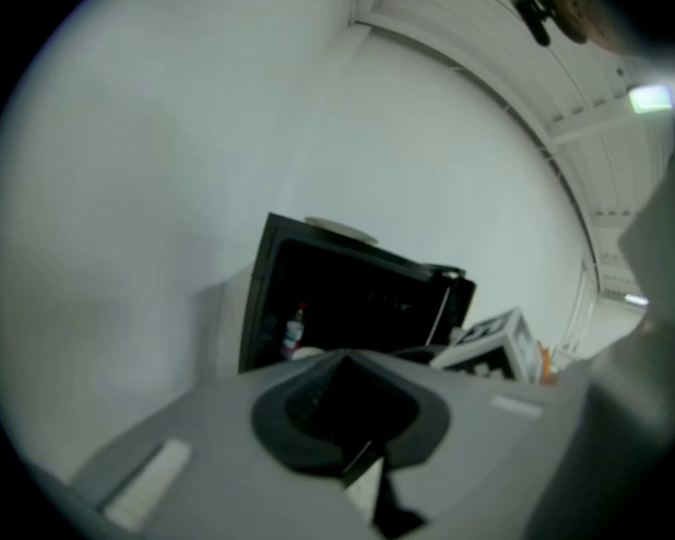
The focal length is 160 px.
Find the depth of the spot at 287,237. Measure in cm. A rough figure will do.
Around 26 centimeters.
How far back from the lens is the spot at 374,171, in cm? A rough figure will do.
Around 65 centimeters.
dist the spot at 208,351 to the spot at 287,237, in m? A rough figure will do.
Around 0.70 meters.
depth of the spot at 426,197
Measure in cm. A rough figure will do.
Around 68 centimeters.
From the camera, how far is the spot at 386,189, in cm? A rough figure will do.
Around 66 centimeters.
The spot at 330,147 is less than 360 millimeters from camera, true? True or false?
False.
